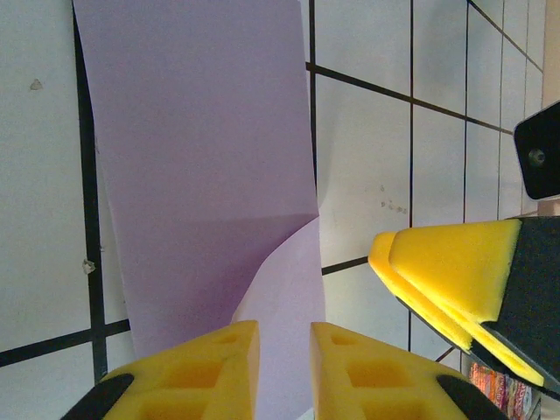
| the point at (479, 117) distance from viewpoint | 12.9 in |
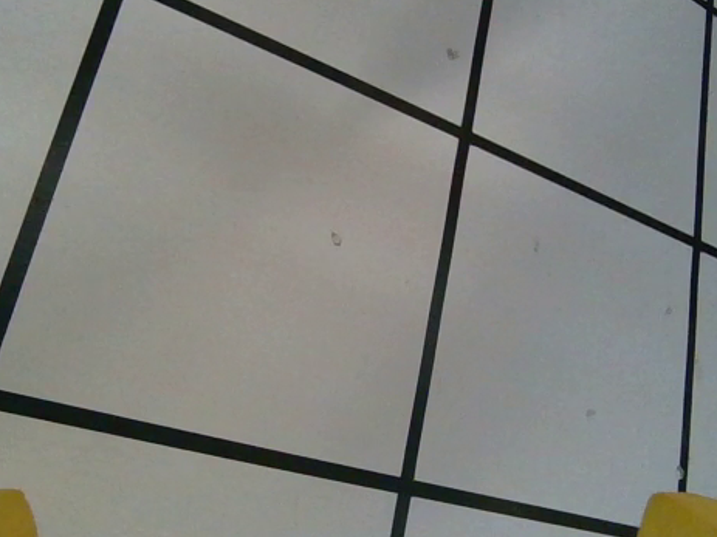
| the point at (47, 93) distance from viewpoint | 5.2 in |
